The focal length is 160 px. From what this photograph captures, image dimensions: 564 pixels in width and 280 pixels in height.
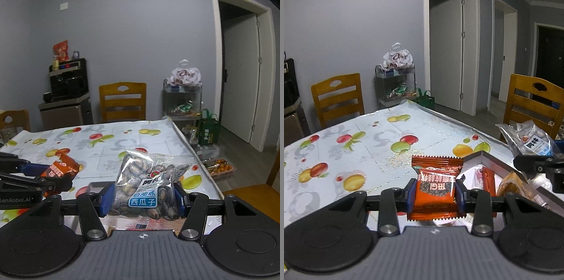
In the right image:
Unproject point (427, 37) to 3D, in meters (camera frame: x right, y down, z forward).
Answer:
(0.019, -1.118, 1.484)

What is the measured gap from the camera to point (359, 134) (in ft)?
1.70

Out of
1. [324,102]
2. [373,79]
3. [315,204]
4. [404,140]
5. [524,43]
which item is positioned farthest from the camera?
[524,43]

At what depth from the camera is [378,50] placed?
1278mm

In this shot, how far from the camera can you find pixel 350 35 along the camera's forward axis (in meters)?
1.06

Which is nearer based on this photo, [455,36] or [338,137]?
[338,137]

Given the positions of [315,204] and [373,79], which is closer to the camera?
[315,204]

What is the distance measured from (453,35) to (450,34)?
2.72 inches

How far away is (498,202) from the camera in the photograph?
0.288ft

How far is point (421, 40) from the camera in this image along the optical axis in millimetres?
1471

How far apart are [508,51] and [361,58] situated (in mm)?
2830

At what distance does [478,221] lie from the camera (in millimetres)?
63

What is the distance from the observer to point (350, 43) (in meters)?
1.10

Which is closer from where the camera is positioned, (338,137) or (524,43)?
(338,137)

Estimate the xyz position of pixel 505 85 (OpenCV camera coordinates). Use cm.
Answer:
(170.9, -116.9, 293.4)

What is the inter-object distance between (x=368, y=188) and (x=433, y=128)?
288mm

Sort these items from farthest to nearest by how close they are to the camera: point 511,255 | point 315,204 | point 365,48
point 365,48, point 315,204, point 511,255

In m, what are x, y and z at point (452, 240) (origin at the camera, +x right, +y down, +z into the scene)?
(0.010, 0.038, 0.052)

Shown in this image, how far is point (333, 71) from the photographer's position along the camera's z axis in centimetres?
113.1

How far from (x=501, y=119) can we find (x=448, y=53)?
1.37m

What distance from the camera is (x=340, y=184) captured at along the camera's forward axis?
0.32 metres

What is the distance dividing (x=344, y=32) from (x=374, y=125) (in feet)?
3.66

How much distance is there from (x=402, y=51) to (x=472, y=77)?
53.30 inches
